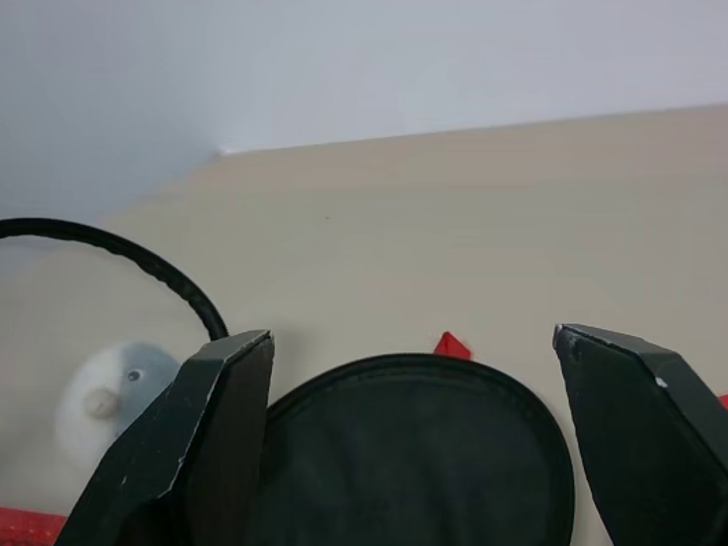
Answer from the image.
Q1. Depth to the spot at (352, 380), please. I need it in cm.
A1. 28.6 cm.

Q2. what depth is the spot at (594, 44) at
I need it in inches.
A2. It's about 21.5 in away.

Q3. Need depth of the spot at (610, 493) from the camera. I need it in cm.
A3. It's roughly 8.0 cm from the lens.

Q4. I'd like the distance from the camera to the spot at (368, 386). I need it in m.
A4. That's 0.281 m.

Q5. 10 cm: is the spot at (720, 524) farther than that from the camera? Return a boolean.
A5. false

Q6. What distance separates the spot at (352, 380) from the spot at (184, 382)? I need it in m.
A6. 0.219 m or so.

